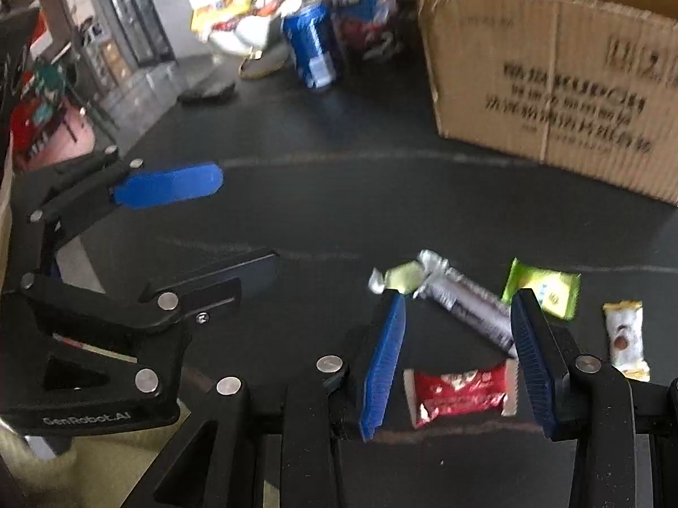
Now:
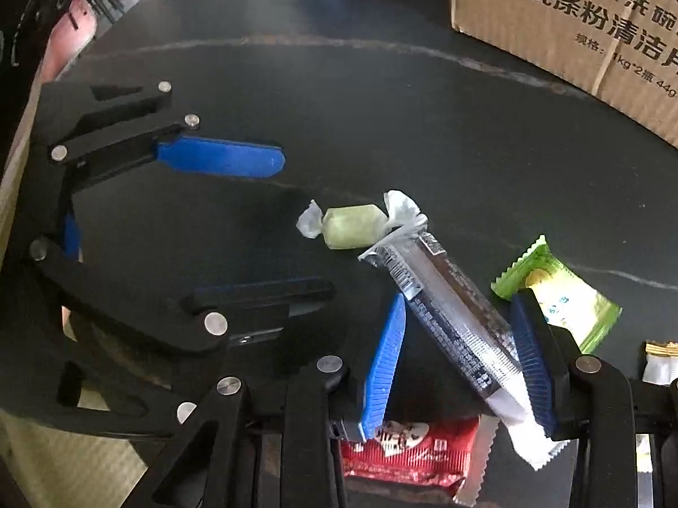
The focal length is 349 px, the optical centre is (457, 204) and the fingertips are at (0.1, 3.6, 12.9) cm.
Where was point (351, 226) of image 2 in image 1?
[405, 278]
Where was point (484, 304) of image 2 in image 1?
[494, 298]
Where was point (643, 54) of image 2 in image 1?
[564, 128]
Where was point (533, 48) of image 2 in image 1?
[497, 139]
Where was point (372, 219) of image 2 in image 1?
[415, 270]
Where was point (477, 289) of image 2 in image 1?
[488, 291]
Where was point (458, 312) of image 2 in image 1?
[479, 307]
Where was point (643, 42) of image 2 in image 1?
[563, 121]
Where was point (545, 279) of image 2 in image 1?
[531, 279]
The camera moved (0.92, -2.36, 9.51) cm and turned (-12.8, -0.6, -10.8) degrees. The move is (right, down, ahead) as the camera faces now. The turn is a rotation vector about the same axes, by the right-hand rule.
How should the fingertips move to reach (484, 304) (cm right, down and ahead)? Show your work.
In image 1: (494, 298)
Lens distortion: small
Without the rotation = (494, 298) rotated by (12.8, 0.6, 10.8) degrees = (486, 224)
Shift in y = 224 − 304 = -80 px
Pixels from centre = 224 − 204 = 20 px
Depth = (focal length × move down − pixels from centre × move ahead) / shift = (349 × (-2.36) − 20 × 9.51) / (-80) = (-823.64 − 190.2) / (-80) = -1013.84 / (-80) = 12.7 cm
Right of the camera = (x − centre x) × depth / focal length = (484 − 457) × 12.7 / 349 = 1.0 cm
Down from the camera = (y − centre y) × depth / focal length = (304 − 204) × 12.7 / 349 = 3.6 cm
Offset = (right, down, depth) − fingertips = (1.0, 3.6, 12.7) − (0.1, 3.6, 12.9) = (0.9, 0.0, -0.2) cm
Between the fingers? yes
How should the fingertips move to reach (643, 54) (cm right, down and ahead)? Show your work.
In image 1: (564, 128)
Lens distortion: too large to triangulate
Depth by eye ≈ 13.9 cm
Right of the camera ≈ 8.9 cm
Down from the camera ≈ -7.2 cm
Offset = (right, down, depth) − fingertips = (8.9, -7.2, 13.9) − (0.1, 3.6, 12.9) = (8.8, -10.8, 1.0) cm
Between the fingers? no
